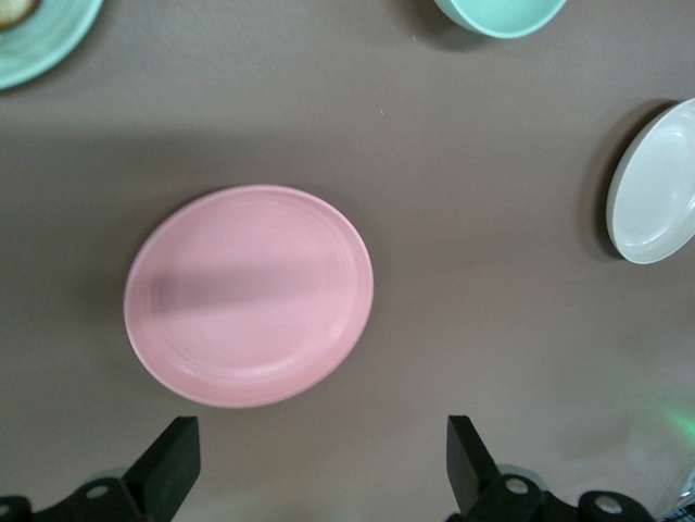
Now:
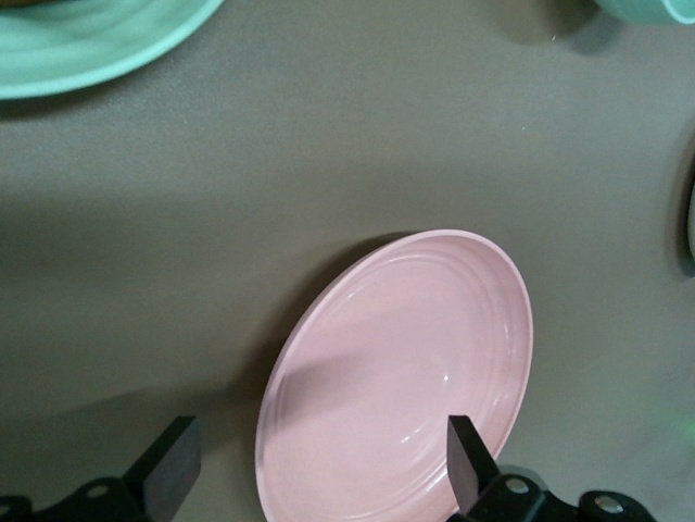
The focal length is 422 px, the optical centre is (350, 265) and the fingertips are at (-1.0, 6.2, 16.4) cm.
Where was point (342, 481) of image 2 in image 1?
[212, 346]
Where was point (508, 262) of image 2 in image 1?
[337, 214]
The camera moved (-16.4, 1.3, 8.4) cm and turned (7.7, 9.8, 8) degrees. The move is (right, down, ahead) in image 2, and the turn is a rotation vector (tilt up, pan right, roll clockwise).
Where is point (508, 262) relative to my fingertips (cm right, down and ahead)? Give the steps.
Match in image 1: (337, 214)
Lens distortion: small
With the camera's turn undone = (337, 214) rotated by (-7.7, -9.8, -8) degrees = (261, 278)
Shift in x = 261 - 508 = -247 px
Pixels from centre = 261 - 350 = -89 px
Depth = (focal length * move right - pixels from centre * move ahead) / shift = (422 * (-16.4) - (-89) * 8.4) / (-247) = (-6920.8 - (-747.6)) / (-247) = -6173.2 / (-247) = 25.0 cm
Right of the camera = (x - centre x) * depth / focal length = (508 - 350) * 25.0 / 422 = 9.4 cm
Down from the camera = (y - centre y) * depth / focal length = (262 - 265) * 25.0 / 422 = -0.2 cm
Offset = (right, down, depth) - fingertips = (9.4, -0.2, 25.0) - (-1.0, 6.2, 16.4) = (10.4, -6.4, 8.6) cm
Between the fingers? no
